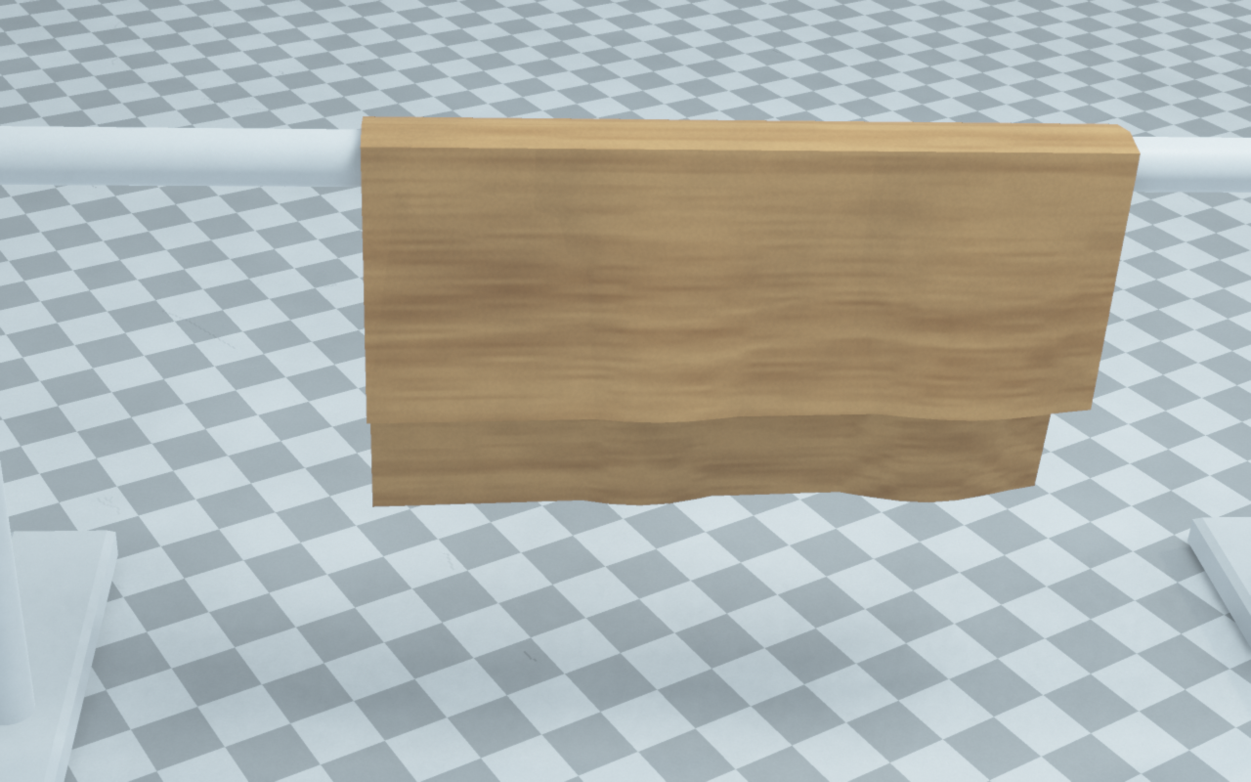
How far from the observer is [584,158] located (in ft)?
1.329

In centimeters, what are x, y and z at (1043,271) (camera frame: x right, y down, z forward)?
(9.4, -2.7, 42.7)

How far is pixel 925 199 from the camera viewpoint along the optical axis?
0.417 metres

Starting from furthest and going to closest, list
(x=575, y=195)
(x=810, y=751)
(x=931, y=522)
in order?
(x=931, y=522) > (x=810, y=751) > (x=575, y=195)

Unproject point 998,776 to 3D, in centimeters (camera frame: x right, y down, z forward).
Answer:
(9.7, 10.0, 49.1)

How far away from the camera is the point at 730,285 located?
422mm

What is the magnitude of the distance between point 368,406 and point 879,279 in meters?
0.118

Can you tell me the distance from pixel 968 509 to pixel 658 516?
0.099 m

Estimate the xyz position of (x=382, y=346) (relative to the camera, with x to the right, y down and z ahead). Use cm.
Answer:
(-5.4, -1.0, 42.0)

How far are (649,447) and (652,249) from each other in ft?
0.219

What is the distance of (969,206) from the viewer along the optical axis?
1.372 feet

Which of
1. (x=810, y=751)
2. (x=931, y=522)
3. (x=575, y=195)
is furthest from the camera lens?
(x=931, y=522)

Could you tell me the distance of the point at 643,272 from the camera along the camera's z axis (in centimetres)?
41.8

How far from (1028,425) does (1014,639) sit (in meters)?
0.089

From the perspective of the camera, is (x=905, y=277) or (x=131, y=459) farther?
(x=131, y=459)

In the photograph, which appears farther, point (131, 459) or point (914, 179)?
point (131, 459)

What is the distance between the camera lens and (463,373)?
1.396 ft

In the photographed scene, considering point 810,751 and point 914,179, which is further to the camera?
point 810,751

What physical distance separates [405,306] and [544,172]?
0.142 ft

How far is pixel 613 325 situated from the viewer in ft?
1.390

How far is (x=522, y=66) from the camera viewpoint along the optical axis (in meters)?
0.907

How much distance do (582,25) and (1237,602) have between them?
52.0 cm

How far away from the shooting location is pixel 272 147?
402mm
